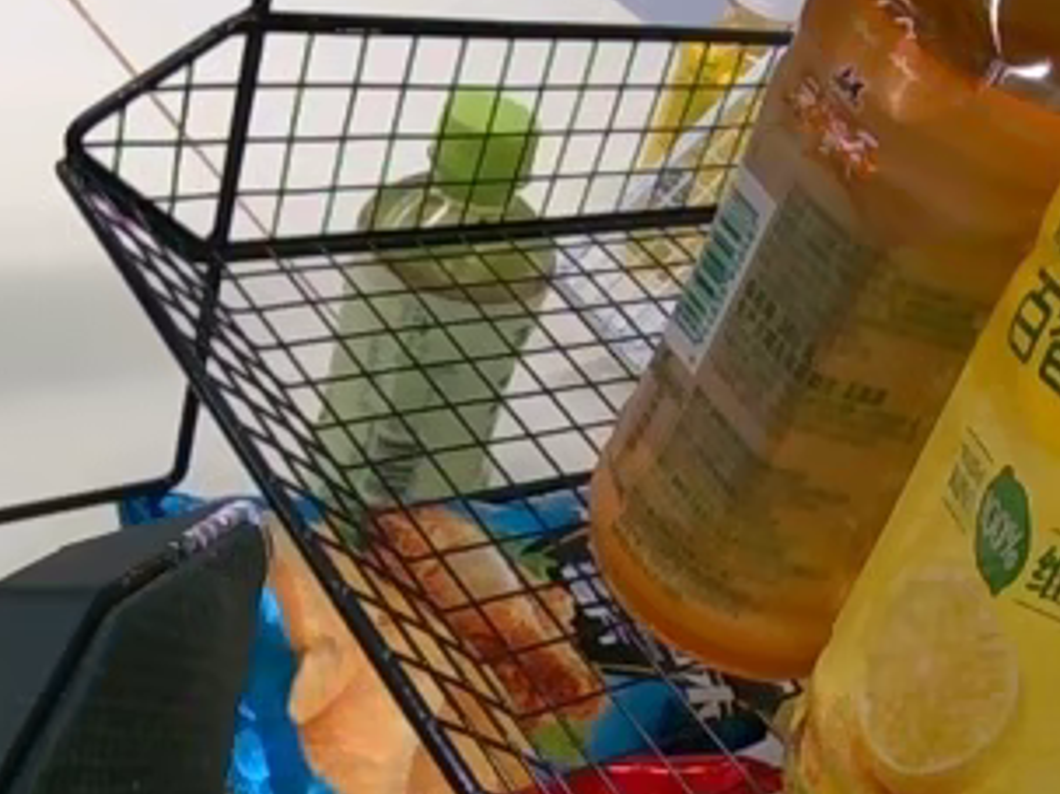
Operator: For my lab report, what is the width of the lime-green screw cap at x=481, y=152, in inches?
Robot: 1.1
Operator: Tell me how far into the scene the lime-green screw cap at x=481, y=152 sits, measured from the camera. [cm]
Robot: 40.1
